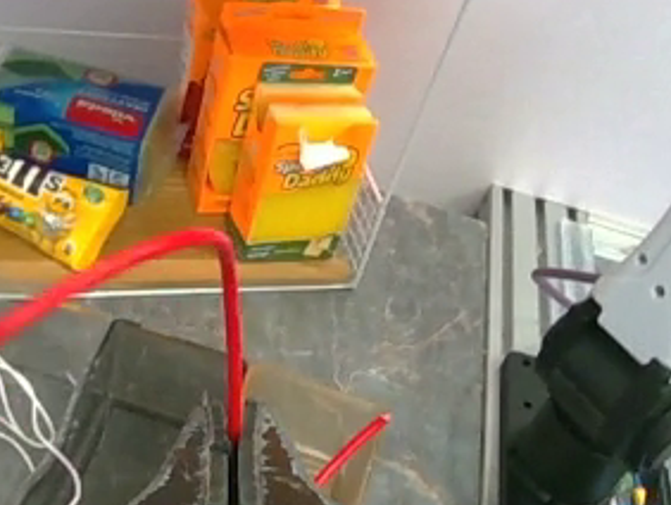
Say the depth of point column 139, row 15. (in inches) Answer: The depth is 29.5 inches.
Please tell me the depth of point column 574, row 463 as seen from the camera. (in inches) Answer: I'd say 22.1 inches.
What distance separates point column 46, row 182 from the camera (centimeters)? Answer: Around 61.7 centimeters.
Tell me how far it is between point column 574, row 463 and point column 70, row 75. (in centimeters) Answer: Somewhere around 42.6 centimeters.
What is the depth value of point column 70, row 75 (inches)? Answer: That's 25.9 inches.
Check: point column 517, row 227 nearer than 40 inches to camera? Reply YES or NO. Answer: YES
